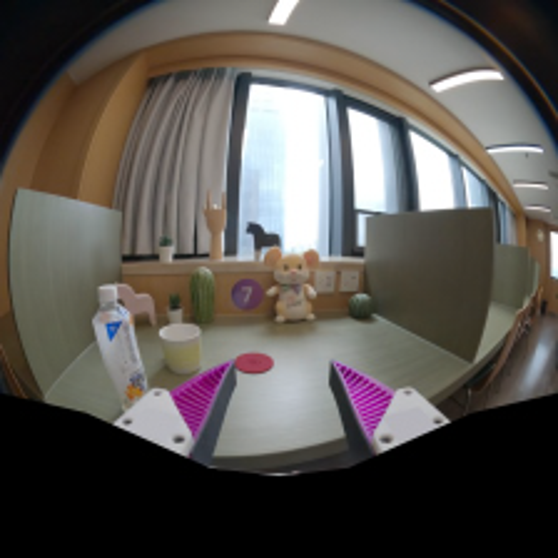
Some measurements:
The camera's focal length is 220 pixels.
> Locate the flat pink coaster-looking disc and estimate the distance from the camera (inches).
(x=255, y=364), 18.0 inches
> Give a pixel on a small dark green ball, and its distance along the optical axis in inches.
(x=359, y=307), 30.1 inches
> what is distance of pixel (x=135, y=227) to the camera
34.5 inches.
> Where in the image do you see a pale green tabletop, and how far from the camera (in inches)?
(x=287, y=379), 16.1 inches
